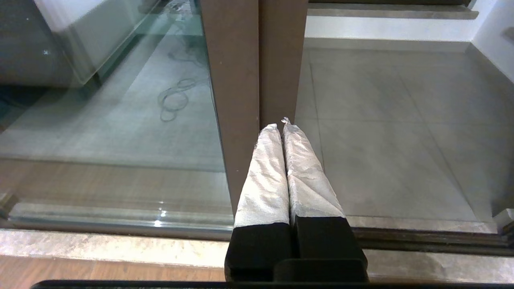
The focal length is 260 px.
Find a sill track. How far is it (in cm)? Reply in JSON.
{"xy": [422, 237], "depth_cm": 105.9}
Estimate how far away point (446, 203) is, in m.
1.167
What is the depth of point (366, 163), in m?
1.313
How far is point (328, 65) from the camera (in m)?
1.858
